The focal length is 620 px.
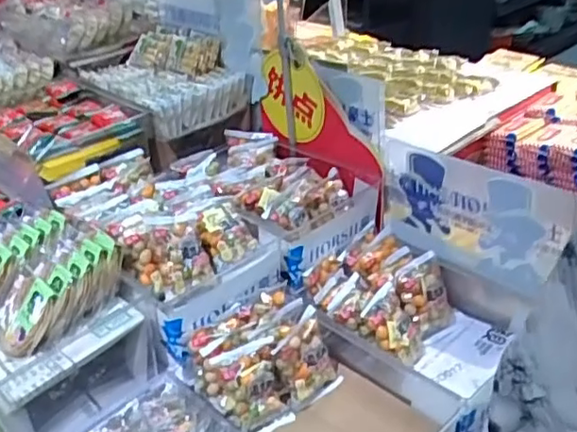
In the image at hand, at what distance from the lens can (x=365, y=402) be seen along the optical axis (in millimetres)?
793

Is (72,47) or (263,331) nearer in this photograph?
(263,331)

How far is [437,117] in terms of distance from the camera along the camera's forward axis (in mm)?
1181

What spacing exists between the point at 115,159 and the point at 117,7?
38.6 cm

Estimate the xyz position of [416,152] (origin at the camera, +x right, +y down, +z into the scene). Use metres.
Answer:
(0.182, -0.090, 0.882)

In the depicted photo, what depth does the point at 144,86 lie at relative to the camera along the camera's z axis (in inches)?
41.55

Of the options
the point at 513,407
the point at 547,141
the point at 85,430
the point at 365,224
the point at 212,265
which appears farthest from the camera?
the point at 547,141

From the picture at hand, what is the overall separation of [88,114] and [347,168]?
1.430 feet

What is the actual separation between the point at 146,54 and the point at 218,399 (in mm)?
693

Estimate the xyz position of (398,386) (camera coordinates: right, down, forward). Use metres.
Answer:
(0.141, 0.217, 0.793)

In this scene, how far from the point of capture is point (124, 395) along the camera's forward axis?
764 millimetres

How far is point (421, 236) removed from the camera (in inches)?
37.18

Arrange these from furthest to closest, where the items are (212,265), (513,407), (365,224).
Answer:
1. (365,224)
2. (212,265)
3. (513,407)

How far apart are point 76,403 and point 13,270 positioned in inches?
7.31

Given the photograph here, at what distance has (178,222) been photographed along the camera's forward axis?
2.596 ft

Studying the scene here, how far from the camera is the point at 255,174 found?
0.987 m

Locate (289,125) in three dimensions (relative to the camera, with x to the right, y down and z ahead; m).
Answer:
(0.002, -0.154, 1.060)

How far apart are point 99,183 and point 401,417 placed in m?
0.532

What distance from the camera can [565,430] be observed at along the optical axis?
0.338 m

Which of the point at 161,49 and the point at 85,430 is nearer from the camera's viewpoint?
the point at 85,430

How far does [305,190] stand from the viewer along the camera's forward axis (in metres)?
0.949

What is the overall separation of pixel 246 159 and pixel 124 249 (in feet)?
0.995

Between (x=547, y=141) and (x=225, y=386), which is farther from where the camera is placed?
(x=547, y=141)
